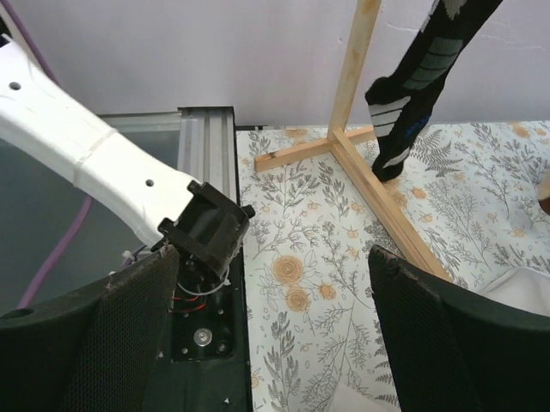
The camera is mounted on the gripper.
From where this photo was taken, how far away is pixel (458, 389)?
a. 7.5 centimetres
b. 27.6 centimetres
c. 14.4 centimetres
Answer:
a
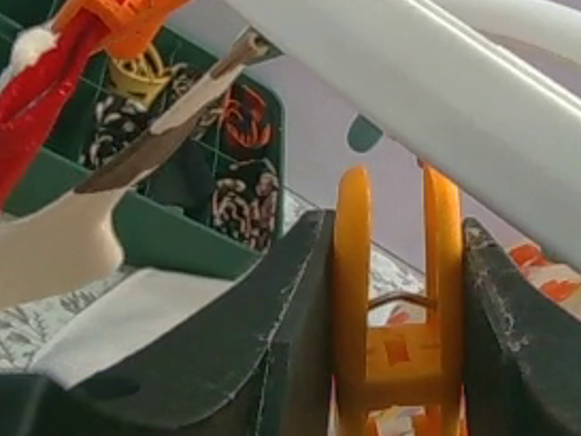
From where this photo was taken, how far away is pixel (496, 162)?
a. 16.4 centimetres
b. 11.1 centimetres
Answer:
b
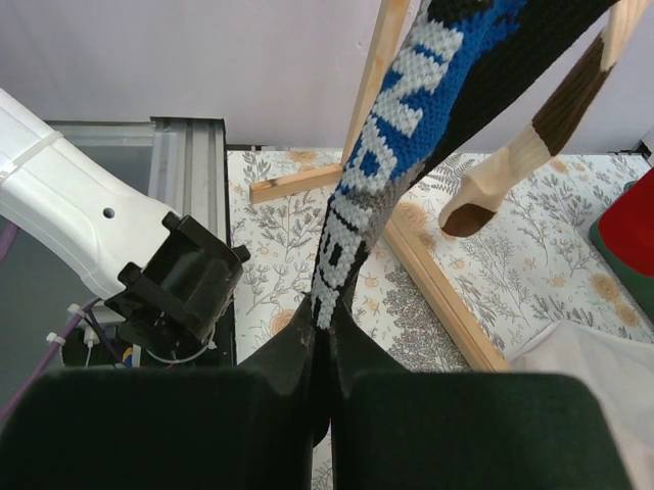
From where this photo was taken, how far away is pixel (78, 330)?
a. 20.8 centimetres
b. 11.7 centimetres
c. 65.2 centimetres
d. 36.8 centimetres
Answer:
d
